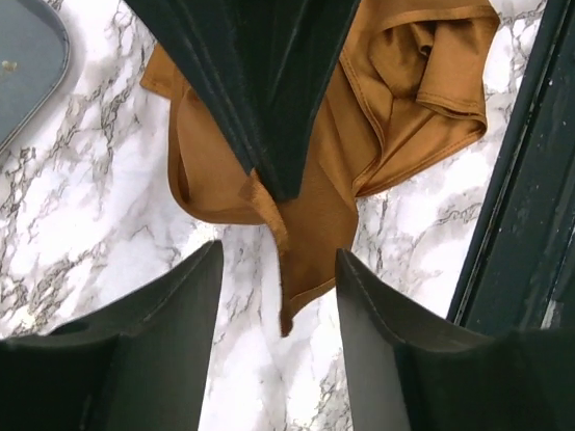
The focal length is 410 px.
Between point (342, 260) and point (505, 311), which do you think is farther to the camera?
point (505, 311)

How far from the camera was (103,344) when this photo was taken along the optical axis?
0.208 feet

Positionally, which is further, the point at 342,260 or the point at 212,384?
the point at 212,384

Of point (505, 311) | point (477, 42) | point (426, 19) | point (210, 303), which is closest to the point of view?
point (210, 303)

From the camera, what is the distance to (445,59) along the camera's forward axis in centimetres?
29.4

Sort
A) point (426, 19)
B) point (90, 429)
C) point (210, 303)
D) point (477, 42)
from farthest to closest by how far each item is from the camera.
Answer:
1. point (477, 42)
2. point (426, 19)
3. point (210, 303)
4. point (90, 429)

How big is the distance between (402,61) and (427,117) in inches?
1.97

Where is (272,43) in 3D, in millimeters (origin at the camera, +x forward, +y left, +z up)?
(119, 4, 51)

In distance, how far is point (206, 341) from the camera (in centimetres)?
12.3

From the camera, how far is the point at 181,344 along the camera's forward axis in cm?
9.7

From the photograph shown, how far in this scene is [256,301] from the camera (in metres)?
0.32

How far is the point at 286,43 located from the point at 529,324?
32.4cm

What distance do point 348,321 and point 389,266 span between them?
0.22 meters

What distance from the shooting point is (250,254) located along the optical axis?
12.60 inches

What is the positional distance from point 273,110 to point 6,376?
99 millimetres

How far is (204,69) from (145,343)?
3.00 inches

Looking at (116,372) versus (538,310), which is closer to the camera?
(116,372)

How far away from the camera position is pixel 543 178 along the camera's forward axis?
13.40 inches

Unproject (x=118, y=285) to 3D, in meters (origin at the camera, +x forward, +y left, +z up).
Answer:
(0.312, 0.129, -0.053)

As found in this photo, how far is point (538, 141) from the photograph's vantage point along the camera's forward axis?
34.2cm

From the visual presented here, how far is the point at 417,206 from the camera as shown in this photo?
33.1 centimetres

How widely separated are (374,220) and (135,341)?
27.5 centimetres

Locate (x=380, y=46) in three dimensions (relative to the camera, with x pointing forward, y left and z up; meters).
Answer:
(0.302, -0.070, 0.128)
